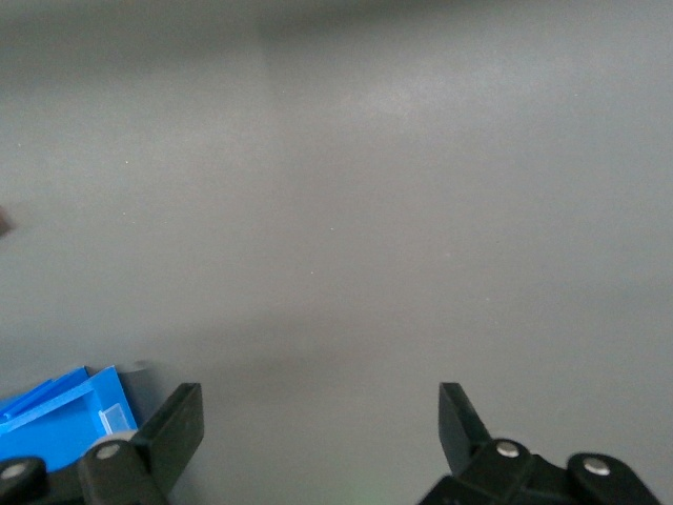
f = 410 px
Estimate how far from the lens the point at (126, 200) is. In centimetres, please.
Approximately 56.3 centimetres.
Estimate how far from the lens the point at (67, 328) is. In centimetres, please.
Approximately 59.8 centimetres.
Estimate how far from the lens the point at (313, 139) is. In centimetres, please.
Approximately 54.4 centimetres.
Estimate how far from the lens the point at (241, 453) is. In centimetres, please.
Approximately 62.8 centimetres.
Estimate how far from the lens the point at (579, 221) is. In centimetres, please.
Approximately 55.5 centimetres.
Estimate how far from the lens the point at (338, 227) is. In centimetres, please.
Approximately 56.4 centimetres.
